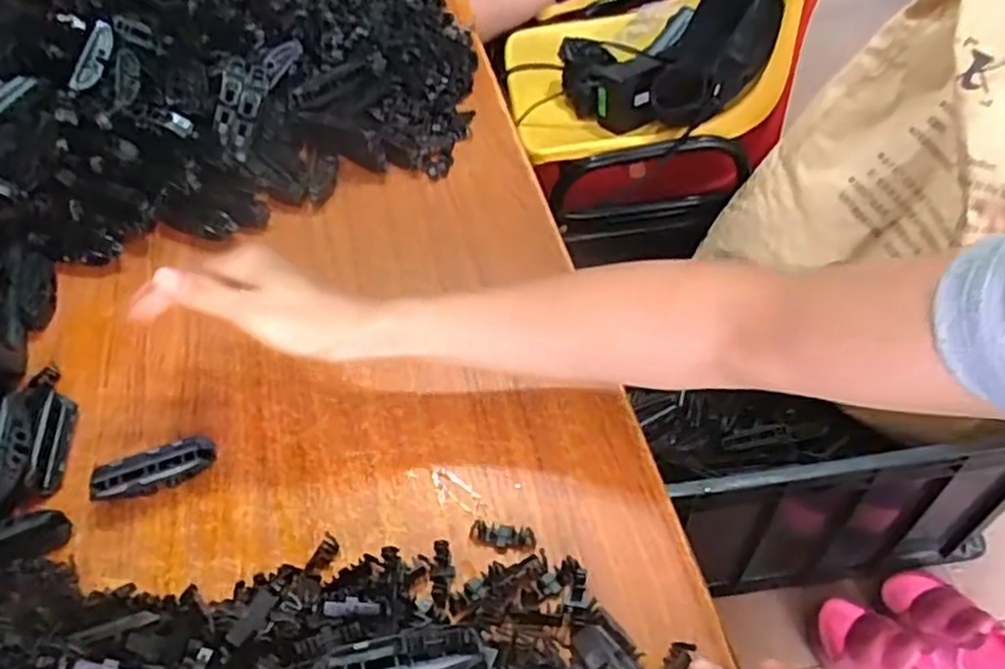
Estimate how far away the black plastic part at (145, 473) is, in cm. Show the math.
Endpoints: (88, 492), (216, 450)
Physical size ≈ 7.9 cm
Apparent size = √((216 − 88)² + (492 − 450)²) = 135 px
Focal length ≈ 730 px
Distance = focal length × physical size / apparent size = 730 × 7.9 / 135 = 42.7 cm
